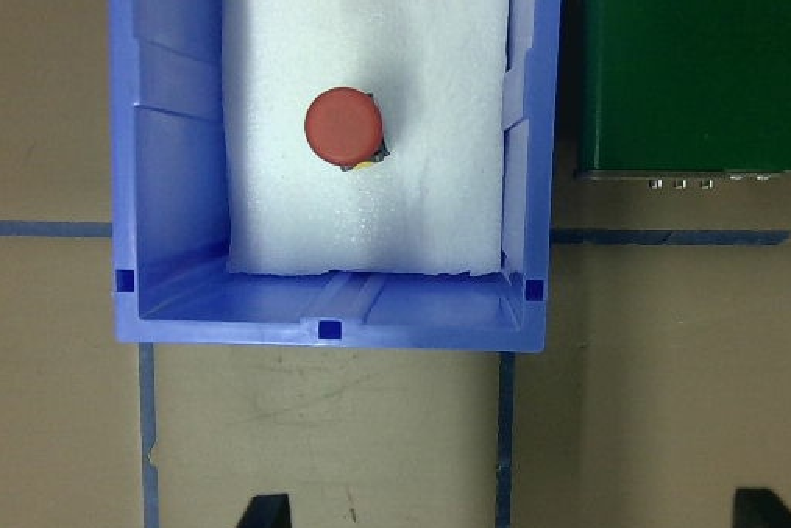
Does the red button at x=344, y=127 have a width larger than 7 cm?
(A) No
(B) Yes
(A) No
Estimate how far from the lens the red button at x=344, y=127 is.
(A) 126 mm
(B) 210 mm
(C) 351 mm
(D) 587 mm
(C) 351 mm
